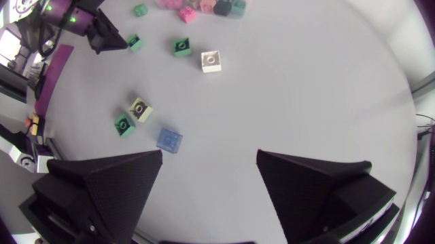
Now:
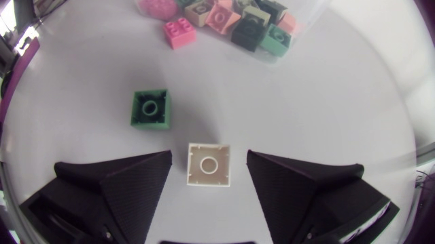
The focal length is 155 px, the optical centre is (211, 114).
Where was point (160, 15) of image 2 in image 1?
[174, 6]
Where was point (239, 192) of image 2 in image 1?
[228, 74]
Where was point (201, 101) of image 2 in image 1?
[204, 41]
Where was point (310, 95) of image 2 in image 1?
[265, 30]
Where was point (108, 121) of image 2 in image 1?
[158, 60]
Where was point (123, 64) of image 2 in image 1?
[160, 34]
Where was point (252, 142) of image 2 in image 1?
[231, 53]
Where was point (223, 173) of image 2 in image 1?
[216, 61]
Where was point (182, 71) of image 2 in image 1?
[193, 31]
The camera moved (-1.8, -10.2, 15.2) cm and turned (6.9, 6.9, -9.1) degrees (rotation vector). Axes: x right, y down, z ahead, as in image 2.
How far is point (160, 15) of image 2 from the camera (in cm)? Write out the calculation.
Match in image 1: (174, 6)
Lens distortion: too large to triangulate
Depth by eye ≈ 18.4 cm
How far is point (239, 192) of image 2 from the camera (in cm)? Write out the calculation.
Match in image 1: (228, 74)
Lens distortion: too large to triangulate
Depth by eye ≈ 12.2 cm
